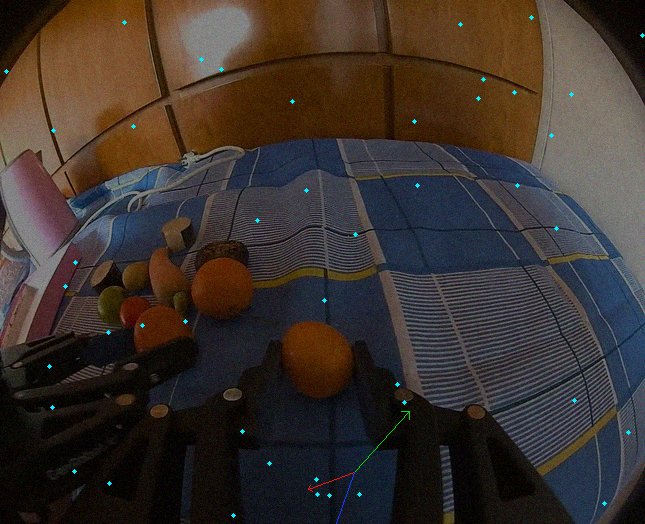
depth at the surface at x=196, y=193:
30.5 centimeters.
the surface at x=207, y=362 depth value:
13.5 centimeters.
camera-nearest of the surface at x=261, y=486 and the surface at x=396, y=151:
The surface at x=261, y=486.
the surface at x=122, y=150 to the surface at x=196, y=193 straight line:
29.4 centimeters.
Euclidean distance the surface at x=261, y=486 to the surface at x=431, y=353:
11.2 centimeters.
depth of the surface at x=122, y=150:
35.0 centimeters.
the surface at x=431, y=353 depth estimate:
12.3 centimeters.
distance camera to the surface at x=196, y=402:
11.5 centimeters.
